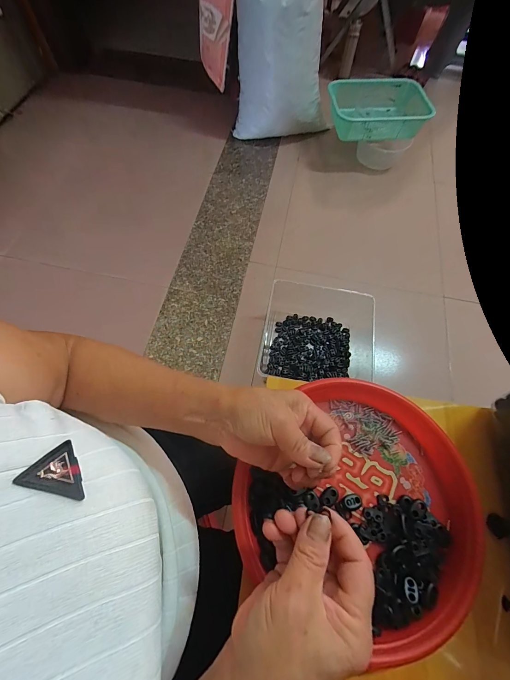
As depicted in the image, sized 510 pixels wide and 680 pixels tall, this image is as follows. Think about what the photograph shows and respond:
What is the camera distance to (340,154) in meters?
1.369

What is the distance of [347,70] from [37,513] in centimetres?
257.6

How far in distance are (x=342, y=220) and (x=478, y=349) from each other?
94.8cm

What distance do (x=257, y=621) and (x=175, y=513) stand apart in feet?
0.527

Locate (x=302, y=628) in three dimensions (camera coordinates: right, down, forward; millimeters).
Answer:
(27, 162, 162)

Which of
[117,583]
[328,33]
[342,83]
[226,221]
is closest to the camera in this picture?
[117,583]

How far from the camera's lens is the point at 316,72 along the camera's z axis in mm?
1250

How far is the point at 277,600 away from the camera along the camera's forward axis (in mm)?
170

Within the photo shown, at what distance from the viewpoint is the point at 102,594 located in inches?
6.27

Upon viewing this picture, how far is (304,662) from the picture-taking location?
155 mm

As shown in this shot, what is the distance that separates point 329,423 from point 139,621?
0.183 meters

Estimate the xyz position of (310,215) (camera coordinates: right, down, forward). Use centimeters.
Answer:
(29.7, -66.9, 155.2)

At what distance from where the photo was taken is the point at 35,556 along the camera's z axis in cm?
14.2

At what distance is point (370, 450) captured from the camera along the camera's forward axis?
0.325 m

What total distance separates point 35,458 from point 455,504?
370mm

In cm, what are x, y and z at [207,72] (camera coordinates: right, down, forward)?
(-23.5, -132.8, 143.3)

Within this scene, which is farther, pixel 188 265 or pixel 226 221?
pixel 226 221

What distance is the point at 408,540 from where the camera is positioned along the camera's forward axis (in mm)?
283

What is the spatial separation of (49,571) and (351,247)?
1.735 meters

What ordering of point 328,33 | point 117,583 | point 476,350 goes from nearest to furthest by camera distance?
point 117,583 < point 476,350 < point 328,33

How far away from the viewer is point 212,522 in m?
0.447

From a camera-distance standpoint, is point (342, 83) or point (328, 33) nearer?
point (342, 83)
